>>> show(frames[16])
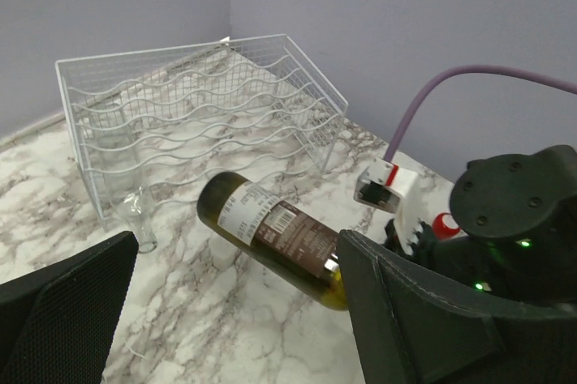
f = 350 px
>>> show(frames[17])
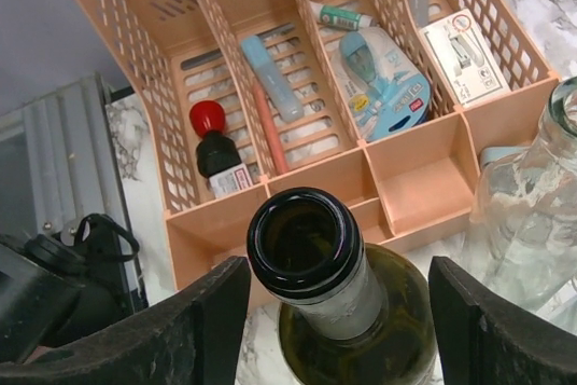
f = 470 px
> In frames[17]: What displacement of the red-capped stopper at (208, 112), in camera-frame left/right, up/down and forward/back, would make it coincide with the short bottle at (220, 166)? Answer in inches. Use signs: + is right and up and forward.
+0.7, -2.2, -0.9
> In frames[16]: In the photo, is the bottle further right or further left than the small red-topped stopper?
left
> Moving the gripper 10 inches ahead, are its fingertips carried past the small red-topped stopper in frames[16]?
Yep.
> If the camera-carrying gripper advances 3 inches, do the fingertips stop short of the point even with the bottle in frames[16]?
Yep.
